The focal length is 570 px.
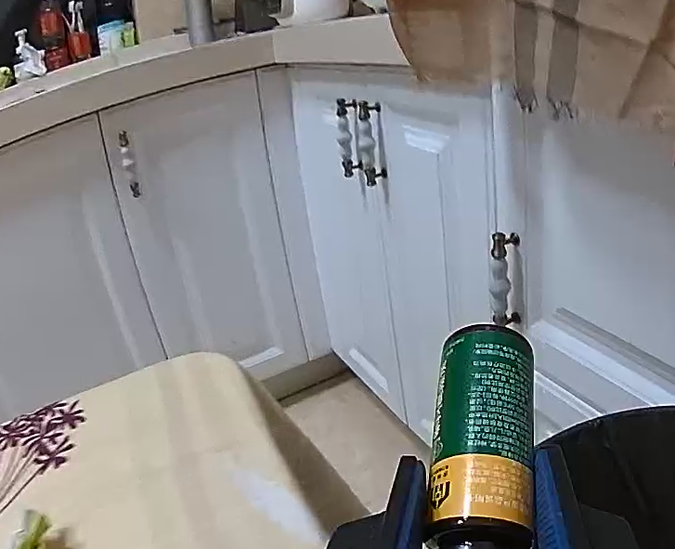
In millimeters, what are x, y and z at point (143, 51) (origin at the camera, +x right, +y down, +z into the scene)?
(-537, -582, 1366)

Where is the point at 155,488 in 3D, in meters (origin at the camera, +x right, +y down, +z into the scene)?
(-0.088, 0.094, 0.242)

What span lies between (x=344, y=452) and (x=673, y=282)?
853mm

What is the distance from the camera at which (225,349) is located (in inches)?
46.38

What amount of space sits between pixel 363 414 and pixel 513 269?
2.351ft

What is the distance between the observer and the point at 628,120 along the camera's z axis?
0.314 m

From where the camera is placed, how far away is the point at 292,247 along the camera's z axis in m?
1.155

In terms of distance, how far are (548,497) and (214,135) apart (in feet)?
3.263

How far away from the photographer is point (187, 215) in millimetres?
1039

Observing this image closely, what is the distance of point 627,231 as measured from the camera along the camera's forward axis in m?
0.418

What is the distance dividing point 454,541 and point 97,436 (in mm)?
243

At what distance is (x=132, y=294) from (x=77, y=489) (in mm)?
837

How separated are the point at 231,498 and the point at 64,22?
149.6cm

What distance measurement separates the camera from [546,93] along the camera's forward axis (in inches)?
15.04

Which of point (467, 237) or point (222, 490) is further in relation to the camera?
point (467, 237)

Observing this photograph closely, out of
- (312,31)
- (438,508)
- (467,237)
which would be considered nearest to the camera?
(438,508)

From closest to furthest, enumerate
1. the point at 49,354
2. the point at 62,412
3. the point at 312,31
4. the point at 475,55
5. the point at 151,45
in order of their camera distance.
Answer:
the point at 62,412
the point at 475,55
the point at 312,31
the point at 49,354
the point at 151,45

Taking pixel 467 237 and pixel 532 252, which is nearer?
pixel 532 252

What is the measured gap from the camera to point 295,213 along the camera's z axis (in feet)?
3.710

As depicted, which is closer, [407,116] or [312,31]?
[407,116]

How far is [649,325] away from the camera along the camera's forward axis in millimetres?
421

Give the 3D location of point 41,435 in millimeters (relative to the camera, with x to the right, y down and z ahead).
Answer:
(-180, 86, 294)

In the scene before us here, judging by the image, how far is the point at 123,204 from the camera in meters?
0.977
